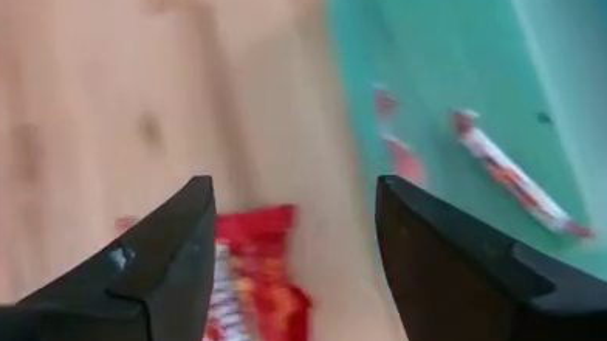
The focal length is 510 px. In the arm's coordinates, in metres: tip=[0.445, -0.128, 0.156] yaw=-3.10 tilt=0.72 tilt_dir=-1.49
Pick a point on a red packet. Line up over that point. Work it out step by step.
Red packet: pixel (250, 301)
Where the gripper would land: (294, 264)
Error right in the image: about -0.022 m
Error up in the image: about -0.017 m
Image right, in the arm's axes = (cos(yaw), sin(yaw)) = (cos(-3.10), sin(-3.10)) = (-0.999, -0.042)
Image up, in the arm's axes = (-sin(yaw), cos(yaw)) = (0.042, -0.999)
Move = error right * image right + error up * image up = -0.022 * (-0.999, -0.042) + (-0.017) * (0.042, -0.999) = (0.021, 0.018) m
New position = tip + move = (0.445, -0.128) + (0.021, 0.018) = (0.466, -0.110) m
Distance to move = sqrt(0.021^2 + 0.018^2) = 0.028 m
Lined up before the move (within 0.02 m)? 0.028 >= 0.02, so no
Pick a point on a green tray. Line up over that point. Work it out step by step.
Green tray: pixel (511, 75)
Where the gripper would land: (294, 264)
Error right in the image: about 0.123 m
Error up in the image: about 0.101 m
Image right, in the arm's axes = (cos(yaw), sin(yaw)) = (cos(-3.10), sin(-3.10)) = (-0.999, -0.042)
Image up, in the arm's axes = (-sin(yaw), cos(yaw)) = (0.042, -0.999)
Move = error right * image right + error up * image up = 0.123 * (-0.999, -0.042) + 0.101 * (0.042, -0.999) = (-0.119, -0.106) m
New position = tip + move = (0.445, -0.128) + (-0.119, -0.106) = (0.326, -0.234) m
Distance to move = sqrt((-0.119)^2 + (-0.106)^2) = 0.159 m
Lined up before the move (within 0.02 m)? 0.159 >= 0.02, so no
